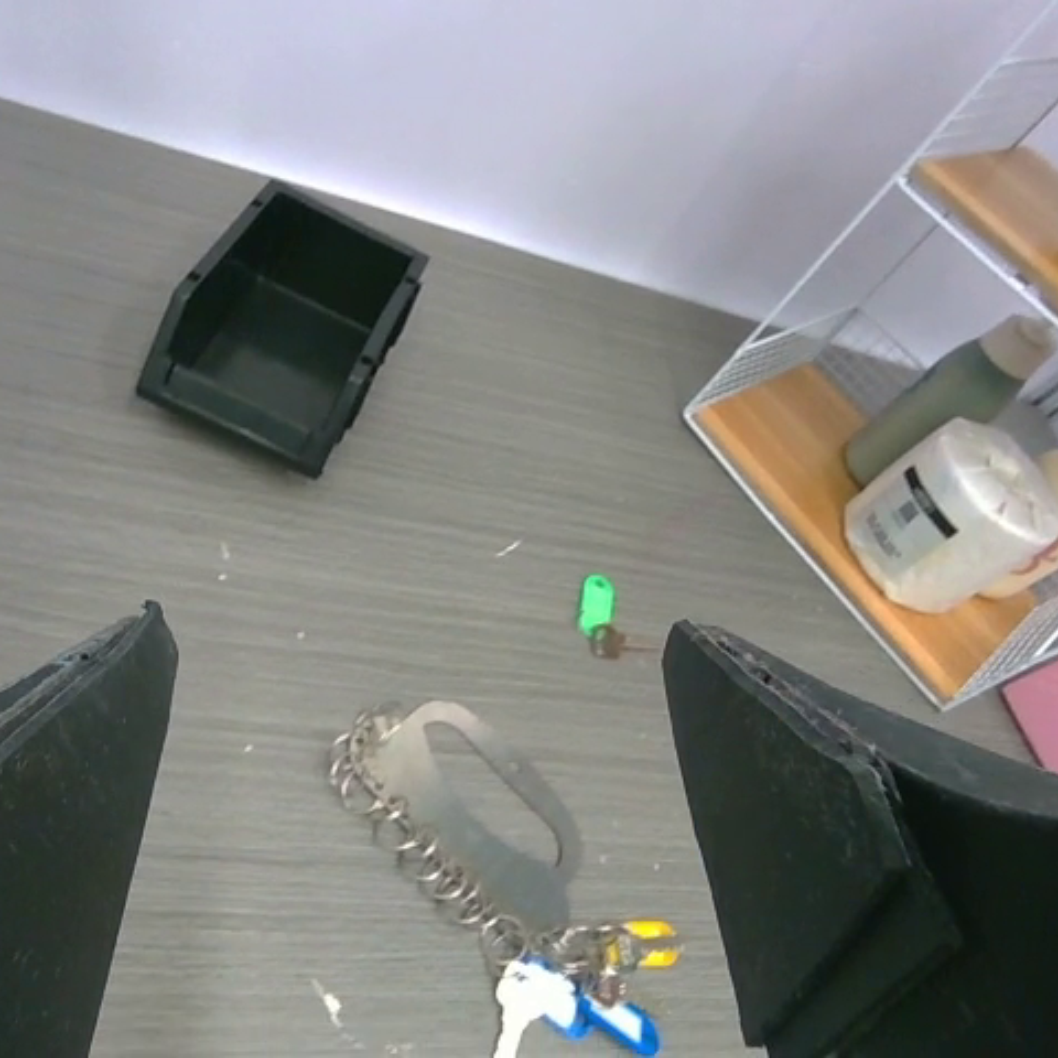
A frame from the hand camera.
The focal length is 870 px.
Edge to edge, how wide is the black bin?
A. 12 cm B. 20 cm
A. 12 cm
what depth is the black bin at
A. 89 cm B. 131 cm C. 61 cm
C. 61 cm
